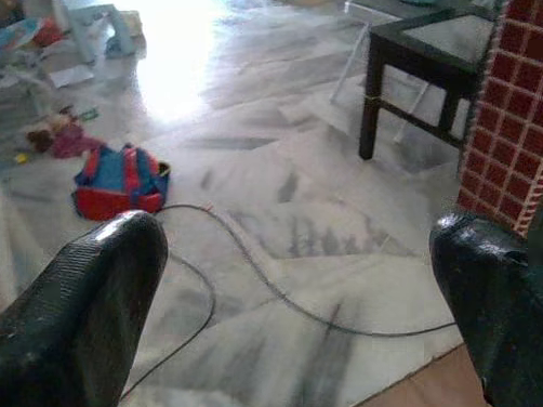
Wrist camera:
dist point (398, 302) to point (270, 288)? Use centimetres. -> It's about 28.0 centimetres.
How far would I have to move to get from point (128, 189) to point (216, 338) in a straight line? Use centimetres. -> ~53.1 centimetres
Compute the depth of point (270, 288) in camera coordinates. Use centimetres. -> It's roughly 99.4 centimetres from the lens.
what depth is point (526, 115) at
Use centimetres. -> 69.4 centimetres.
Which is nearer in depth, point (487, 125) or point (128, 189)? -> That would be point (487, 125).
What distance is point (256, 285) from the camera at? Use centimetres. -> Its depth is about 100.4 centimetres.
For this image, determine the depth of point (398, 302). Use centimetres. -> Somewhere near 94.9 centimetres.
